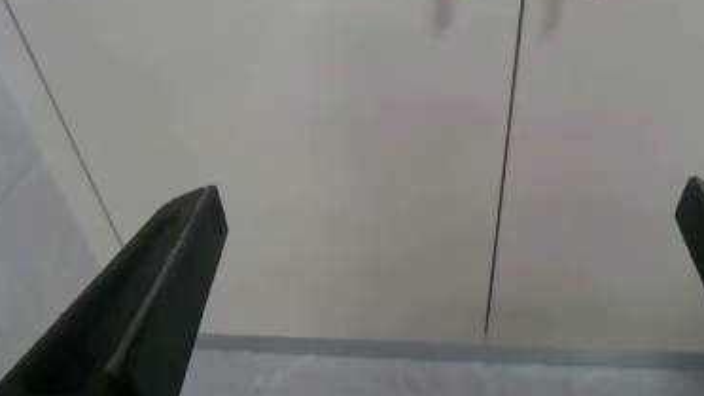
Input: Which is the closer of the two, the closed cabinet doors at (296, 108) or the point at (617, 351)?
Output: the closed cabinet doors at (296, 108)
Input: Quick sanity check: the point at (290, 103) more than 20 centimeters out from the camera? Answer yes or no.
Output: yes
